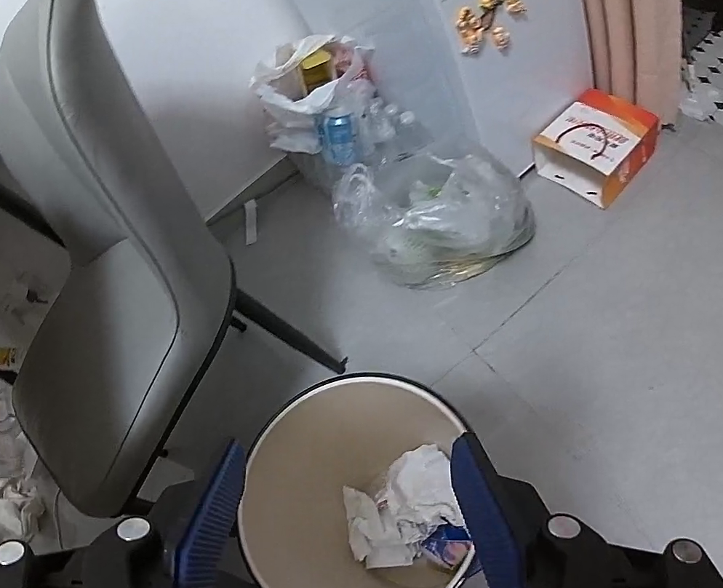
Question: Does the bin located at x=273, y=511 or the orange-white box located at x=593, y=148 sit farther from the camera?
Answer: the orange-white box

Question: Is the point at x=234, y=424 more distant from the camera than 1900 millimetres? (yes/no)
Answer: no

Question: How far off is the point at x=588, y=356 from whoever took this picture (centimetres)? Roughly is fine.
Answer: 74 centimetres

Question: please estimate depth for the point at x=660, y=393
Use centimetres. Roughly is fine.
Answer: 65 centimetres

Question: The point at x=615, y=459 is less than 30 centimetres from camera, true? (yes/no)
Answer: no

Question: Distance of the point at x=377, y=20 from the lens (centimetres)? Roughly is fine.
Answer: 79 centimetres

